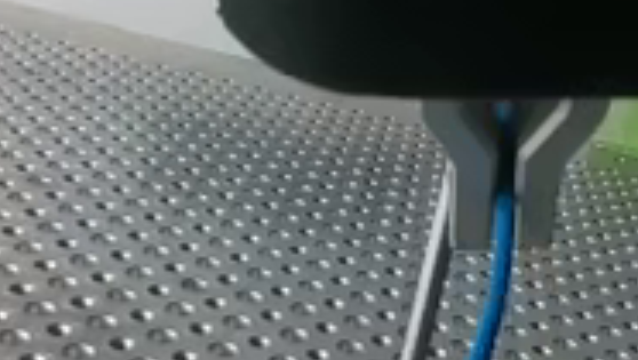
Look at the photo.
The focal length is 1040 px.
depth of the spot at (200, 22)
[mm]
1162
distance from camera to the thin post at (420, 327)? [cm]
30.2
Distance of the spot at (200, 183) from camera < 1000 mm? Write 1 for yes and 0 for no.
1
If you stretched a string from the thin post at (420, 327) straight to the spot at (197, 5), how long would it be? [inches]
35.4
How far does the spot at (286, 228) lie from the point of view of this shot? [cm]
44.4
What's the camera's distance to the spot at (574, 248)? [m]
0.484
